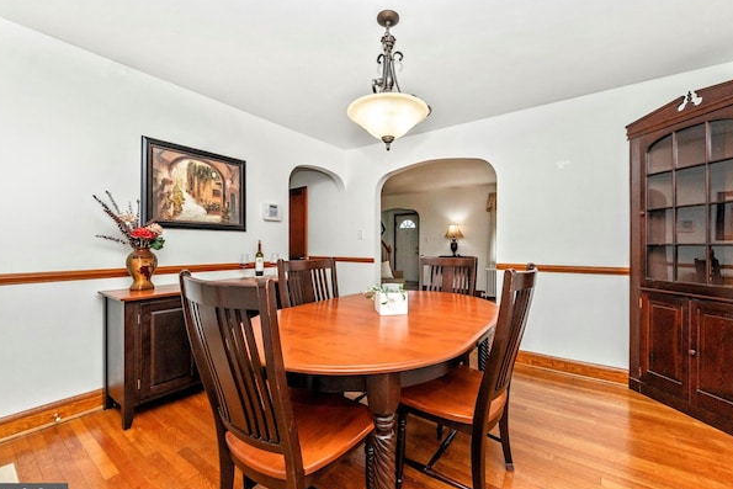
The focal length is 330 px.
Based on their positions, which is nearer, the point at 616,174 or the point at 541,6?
the point at 541,6

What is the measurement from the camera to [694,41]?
6.68ft

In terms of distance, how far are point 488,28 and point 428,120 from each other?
140 centimetres

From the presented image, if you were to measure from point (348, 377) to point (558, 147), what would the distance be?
2.86m

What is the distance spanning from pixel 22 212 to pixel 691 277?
414 centimetres

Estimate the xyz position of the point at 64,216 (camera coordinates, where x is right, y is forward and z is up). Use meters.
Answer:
(-1.89, 2.16, 0.18)

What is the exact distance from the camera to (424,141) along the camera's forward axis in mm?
3726

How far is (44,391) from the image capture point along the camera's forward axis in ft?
6.80

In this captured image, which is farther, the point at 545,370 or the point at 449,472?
the point at 545,370

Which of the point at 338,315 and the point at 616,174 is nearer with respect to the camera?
the point at 338,315

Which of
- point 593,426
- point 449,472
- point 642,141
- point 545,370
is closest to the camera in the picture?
point 449,472

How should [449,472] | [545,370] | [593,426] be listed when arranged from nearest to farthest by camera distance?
1. [449,472]
2. [593,426]
3. [545,370]

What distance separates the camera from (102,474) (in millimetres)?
1613

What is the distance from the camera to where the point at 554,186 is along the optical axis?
2934mm

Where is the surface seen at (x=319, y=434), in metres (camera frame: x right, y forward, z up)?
(-0.15, 1.11, -0.64)

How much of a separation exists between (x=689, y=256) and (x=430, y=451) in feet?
6.89

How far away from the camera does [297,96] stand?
2.85m

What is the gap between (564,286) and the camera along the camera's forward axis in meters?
2.90

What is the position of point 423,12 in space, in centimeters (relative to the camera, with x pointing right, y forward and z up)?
(31, 179, 124)

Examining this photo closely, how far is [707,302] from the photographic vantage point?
1977mm

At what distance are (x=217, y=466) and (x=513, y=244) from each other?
2.86 metres

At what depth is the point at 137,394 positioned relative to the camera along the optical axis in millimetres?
2082

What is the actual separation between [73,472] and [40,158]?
1759 mm
